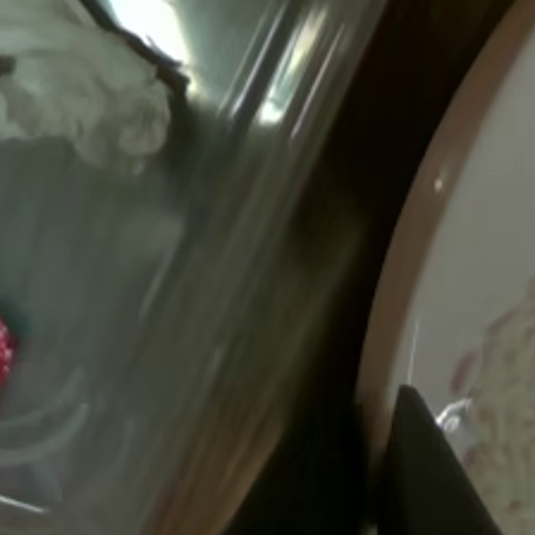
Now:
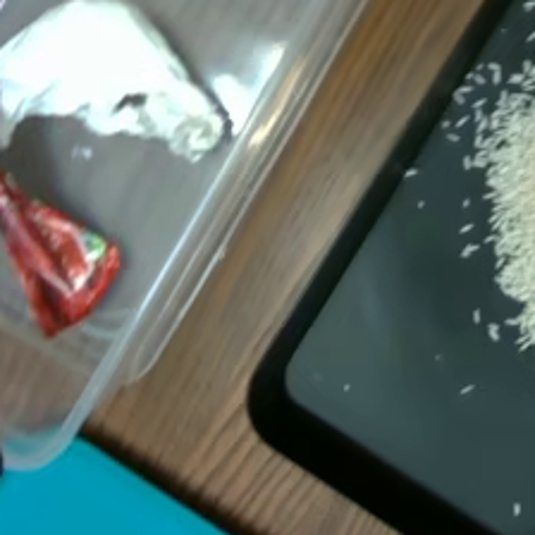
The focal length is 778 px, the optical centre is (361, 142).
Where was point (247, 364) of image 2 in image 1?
[247, 457]
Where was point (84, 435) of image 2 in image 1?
out of view
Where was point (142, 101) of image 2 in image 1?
[7, 71]
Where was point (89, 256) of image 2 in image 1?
out of view
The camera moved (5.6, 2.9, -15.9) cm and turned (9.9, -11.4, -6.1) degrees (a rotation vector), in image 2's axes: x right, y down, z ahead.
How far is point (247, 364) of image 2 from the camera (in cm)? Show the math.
Same point in image 1: (247, 457)
Lens distortion: small
Corrected for the turn = (247, 457) rotated by (-9.9, 11.4, 6.1) degrees = (357, 614)
Parallax in y = 614 - 364 = 250 px
Pixels from centre = 614 - 142 = 472 px
Depth = (focal length · move down - pixels from centre · move ahead) / parallax = (778 · 2.9 - 472 · (-15.9)) / 250 = (2256.2 - (-7504.8)) / 250 = 9761 / 250 = 39.0 cm
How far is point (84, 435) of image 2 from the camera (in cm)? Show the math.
Same point in image 1: out of view, so can't triangulate
Depth ≈ 39.3 cm
